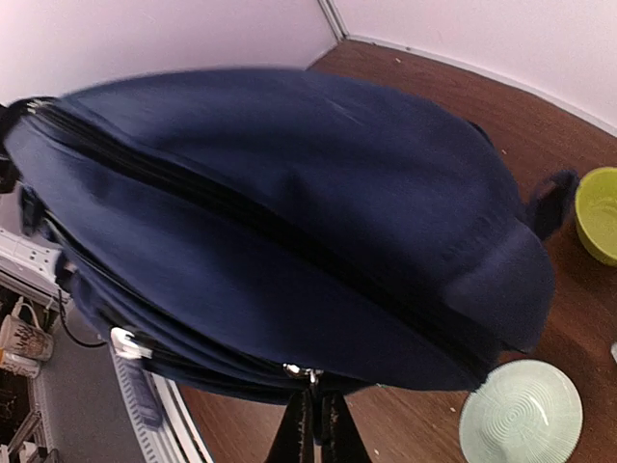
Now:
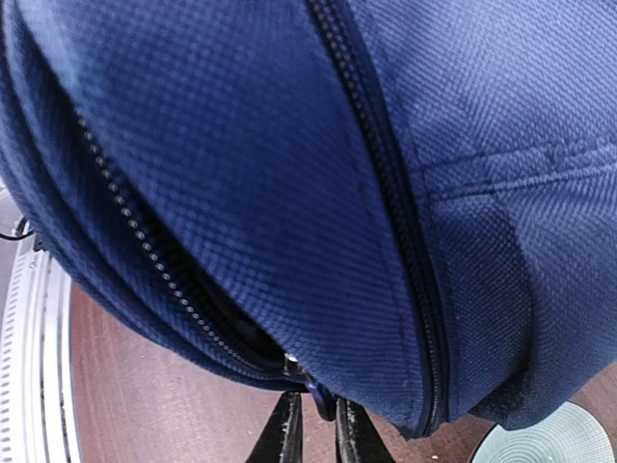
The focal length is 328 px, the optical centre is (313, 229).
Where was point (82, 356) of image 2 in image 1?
[199, 411]
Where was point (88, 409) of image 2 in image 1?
[218, 445]
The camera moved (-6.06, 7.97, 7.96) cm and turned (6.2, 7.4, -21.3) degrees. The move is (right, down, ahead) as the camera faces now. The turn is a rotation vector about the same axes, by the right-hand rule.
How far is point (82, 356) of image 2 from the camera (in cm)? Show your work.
Same point in image 1: (199, 411)
Lens distortion: too large to triangulate
Depth ≈ 25.4 cm
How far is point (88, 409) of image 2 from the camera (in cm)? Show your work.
Same point in image 1: (218, 445)
Lens distortion: too large to triangulate
Depth ≈ 21.8 cm
